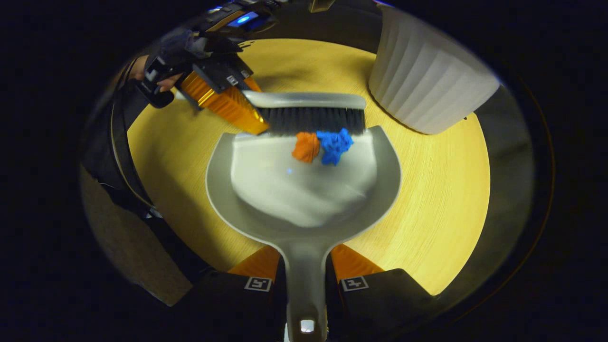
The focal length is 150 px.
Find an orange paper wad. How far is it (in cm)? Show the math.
Pixel: (306, 147)
Edge pixels: (295, 144), (318, 150)
Size in pixels = √((318 − 295)² + (150 − 144)²) = 24 px
Real size ≈ 3.0 cm
Depth = focal length × real size / size in pixels = 150 × 3.0 / 24 = 18.8 cm
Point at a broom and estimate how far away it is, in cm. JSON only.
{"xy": [308, 107], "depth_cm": 16.7}
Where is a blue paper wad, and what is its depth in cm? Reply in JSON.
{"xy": [335, 145], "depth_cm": 18.0}
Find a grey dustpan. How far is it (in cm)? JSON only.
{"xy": [304, 190], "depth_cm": 17.6}
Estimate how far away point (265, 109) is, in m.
0.167
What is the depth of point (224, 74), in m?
0.103
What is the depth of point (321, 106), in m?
0.164
